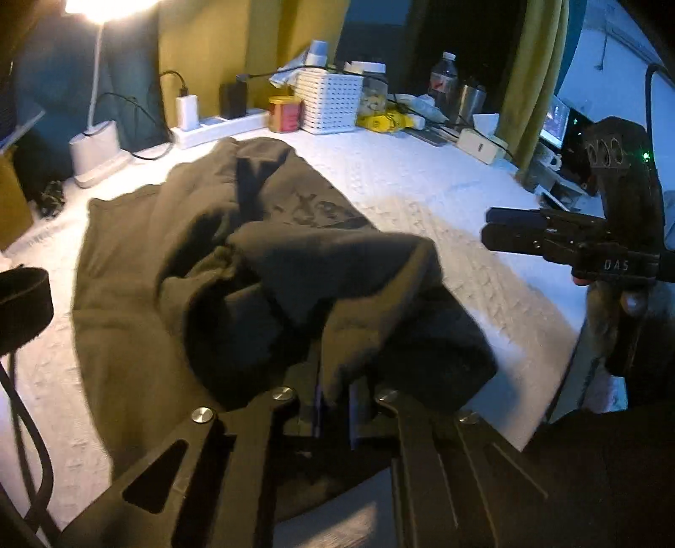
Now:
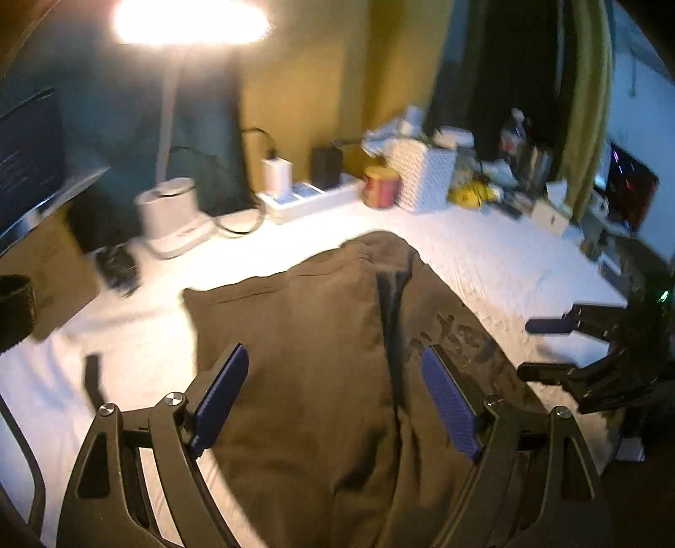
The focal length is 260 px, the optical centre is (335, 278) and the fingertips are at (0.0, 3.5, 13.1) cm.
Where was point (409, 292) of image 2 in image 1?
[273, 177]
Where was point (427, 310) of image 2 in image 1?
[286, 189]
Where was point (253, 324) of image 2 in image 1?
[136, 217]
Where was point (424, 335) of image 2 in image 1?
[276, 208]
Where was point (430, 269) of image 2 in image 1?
[303, 161]
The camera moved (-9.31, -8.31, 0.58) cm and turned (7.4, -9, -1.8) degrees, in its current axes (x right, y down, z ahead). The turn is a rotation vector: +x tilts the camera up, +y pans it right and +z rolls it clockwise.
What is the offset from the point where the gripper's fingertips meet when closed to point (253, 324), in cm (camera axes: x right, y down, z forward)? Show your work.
Match in image 1: (136, 217)
Lens distortion: too large to triangulate
Depth by eye ~ 22.1 cm
Right of the camera ~ -7.4 cm
Down from the camera ~ 4.1 cm
From the fingertips = (right, down, depth) - fingertips = (-7.4, 4.1, 22.1) - (0.0, 3.5, 13.1) = (-7.4, 0.6, 9.0) cm
Is that point where the fingertips would close? no
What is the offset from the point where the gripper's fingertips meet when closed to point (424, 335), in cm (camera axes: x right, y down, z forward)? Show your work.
Match in image 1: (276, 208)
Lens distortion: small
Corrected for the turn = (276, 208) rotated by (-7.4, 9, 1.8) degrees = (320, 243)
Shift in x = 320 - 424 = -104 px
Pixels from centre = 320 - 335 = -15 px
Depth = (focal length * move right - pixels from centre * move ahead) / shift = (260 * (-9.31) - (-15) * 0.58) / (-104) = (-2420.6 - (-8.7)) / (-104) = -2411.9 / (-104) = 23.2 cm
Right of the camera ~ 8.4 cm
Down from the camera ~ 5.3 cm
From the fingertips = (right, down, depth) - fingertips = (8.4, 5.3, 23.2) - (0.0, 3.5, 13.1) = (8.4, 1.8, 10.1) cm
Is that point where the fingertips would close? no
